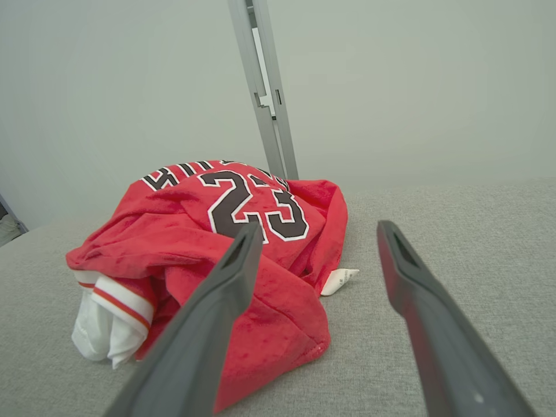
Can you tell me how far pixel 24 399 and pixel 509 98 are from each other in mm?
893

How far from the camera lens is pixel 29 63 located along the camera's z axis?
2.611 feet

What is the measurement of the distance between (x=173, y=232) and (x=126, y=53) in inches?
28.46

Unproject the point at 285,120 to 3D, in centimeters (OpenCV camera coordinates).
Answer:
(2.1, -22.2, 72.3)

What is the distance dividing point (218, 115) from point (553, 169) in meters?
0.85

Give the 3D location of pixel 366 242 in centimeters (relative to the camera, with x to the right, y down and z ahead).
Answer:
(10.0, 3.8, 31.4)

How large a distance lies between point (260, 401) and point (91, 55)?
882 millimetres

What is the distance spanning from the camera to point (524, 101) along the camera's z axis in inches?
22.56

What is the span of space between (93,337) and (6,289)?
0.26 metres

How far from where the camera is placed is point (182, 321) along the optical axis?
0.07 meters

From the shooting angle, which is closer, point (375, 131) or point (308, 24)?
point (308, 24)

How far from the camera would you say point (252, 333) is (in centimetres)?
19.1

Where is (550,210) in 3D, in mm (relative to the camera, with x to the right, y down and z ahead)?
(322, 3, 301)

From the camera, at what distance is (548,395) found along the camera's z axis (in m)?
0.15

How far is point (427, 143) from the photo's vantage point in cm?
66.5

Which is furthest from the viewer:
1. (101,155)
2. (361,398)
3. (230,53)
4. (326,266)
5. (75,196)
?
(75,196)

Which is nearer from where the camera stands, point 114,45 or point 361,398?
point 361,398

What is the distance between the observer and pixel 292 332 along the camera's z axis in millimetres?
193

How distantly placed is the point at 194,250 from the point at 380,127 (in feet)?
2.01

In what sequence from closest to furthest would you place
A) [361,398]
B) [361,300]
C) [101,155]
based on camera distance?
[361,398] < [361,300] < [101,155]

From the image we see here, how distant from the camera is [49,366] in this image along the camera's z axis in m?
0.27

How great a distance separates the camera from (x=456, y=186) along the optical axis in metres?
0.39

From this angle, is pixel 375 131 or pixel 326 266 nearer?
pixel 326 266
